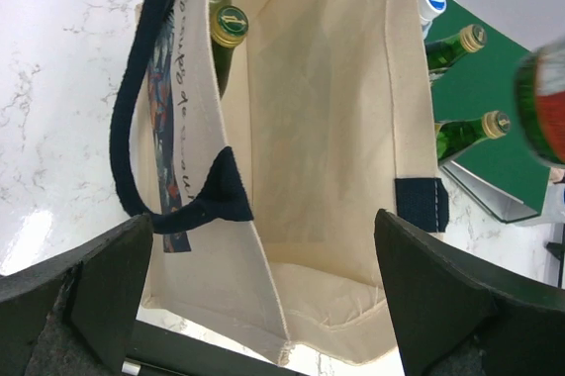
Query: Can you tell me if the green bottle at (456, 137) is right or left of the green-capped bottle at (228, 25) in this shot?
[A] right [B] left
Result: A
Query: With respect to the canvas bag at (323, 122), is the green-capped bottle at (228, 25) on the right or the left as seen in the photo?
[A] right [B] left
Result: B
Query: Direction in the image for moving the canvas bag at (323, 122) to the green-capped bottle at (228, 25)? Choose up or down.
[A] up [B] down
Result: A
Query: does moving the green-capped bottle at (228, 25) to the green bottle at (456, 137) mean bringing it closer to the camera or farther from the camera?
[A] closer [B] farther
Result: B
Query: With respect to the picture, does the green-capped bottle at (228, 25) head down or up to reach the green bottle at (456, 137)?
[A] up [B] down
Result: B
